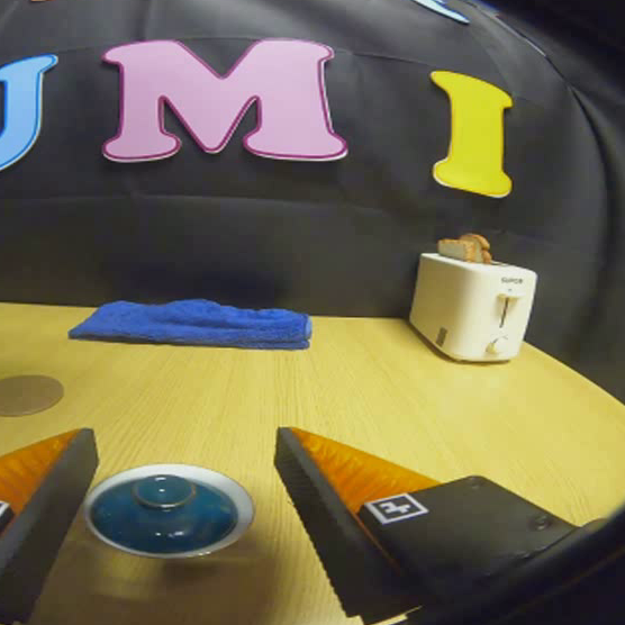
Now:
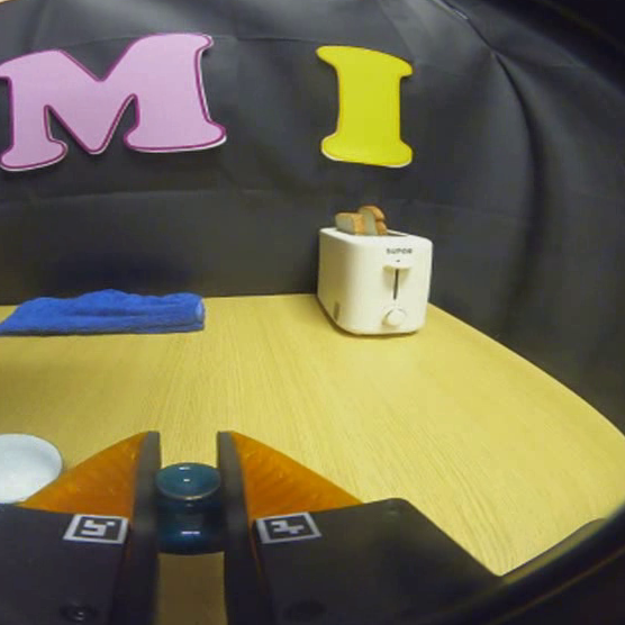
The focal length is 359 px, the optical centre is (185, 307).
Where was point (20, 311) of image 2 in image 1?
[101, 314]
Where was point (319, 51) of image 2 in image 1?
[433, 75]
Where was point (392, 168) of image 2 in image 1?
[493, 197]
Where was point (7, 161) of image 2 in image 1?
[112, 150]
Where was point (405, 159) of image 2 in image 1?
[505, 189]
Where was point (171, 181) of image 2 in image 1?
[285, 190]
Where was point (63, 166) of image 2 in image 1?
[173, 162]
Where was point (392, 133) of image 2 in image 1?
[496, 163]
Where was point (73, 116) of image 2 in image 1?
[190, 111]
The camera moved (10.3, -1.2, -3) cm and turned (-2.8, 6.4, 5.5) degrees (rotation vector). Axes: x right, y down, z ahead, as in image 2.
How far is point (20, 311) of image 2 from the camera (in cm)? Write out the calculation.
Same point in image 1: (101, 314)
Lens distortion: too large to triangulate
Estimated depth ~ 65.0 cm
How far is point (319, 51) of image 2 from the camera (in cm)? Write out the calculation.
Same point in image 1: (433, 75)
Lens distortion: too large to triangulate
Estimated depth ~ 44.0 cm
